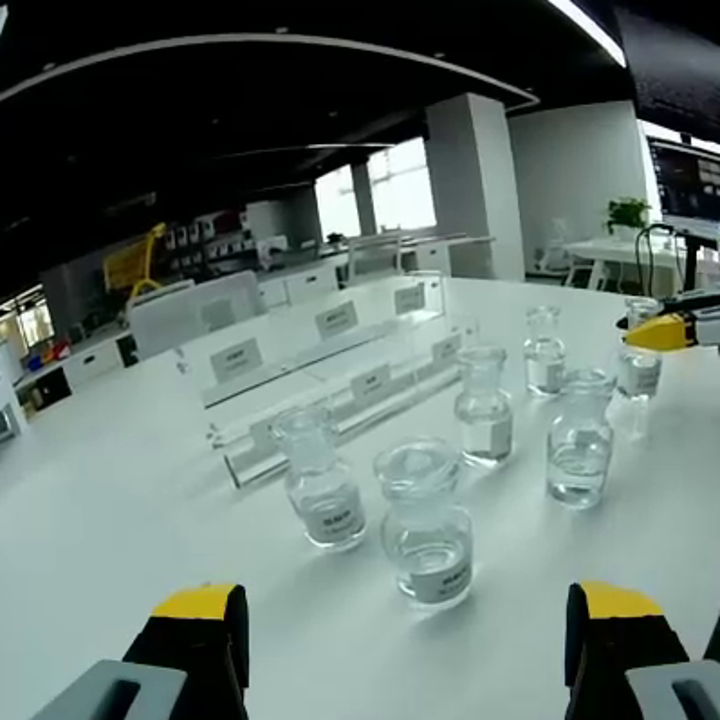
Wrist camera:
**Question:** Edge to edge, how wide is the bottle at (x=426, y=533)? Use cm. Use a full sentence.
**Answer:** The breadth of the bottle at (x=426, y=533) is about 4.3 cm.

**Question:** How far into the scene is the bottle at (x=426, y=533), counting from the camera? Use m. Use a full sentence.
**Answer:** The bottle at (x=426, y=533) lies at roughly 0.170 m from the camera.

